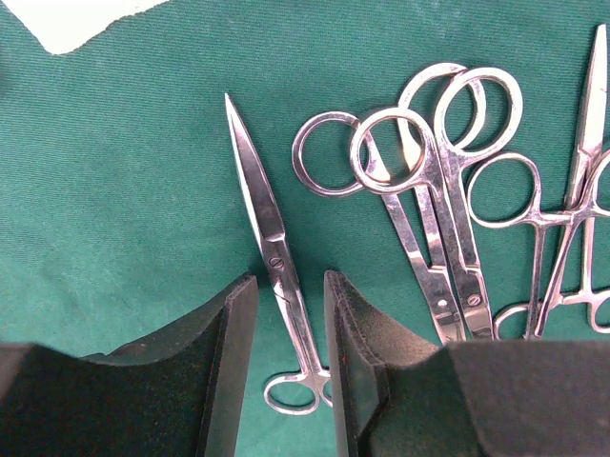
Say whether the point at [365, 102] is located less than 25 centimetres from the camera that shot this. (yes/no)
Yes.
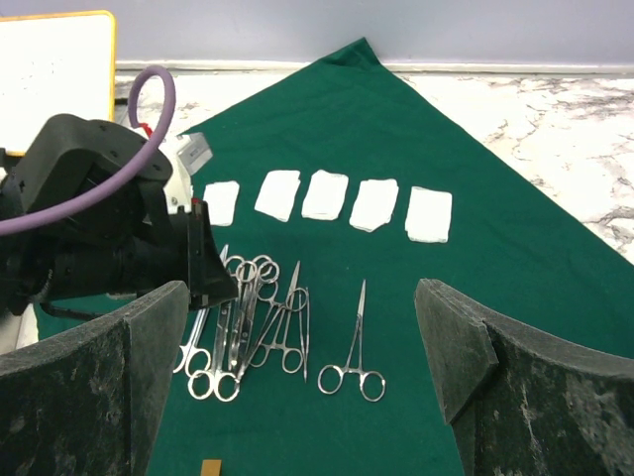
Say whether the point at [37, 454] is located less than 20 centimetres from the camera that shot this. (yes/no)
Yes.
